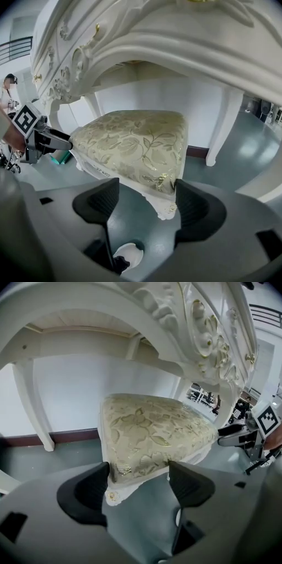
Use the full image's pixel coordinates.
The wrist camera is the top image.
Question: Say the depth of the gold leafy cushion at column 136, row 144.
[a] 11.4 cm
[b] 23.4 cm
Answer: a

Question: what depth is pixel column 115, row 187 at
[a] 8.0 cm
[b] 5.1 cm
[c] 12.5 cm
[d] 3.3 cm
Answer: a

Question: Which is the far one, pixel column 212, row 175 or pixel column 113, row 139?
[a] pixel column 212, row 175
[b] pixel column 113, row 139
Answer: a

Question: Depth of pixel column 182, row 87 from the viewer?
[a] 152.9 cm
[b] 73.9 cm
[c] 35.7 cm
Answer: c

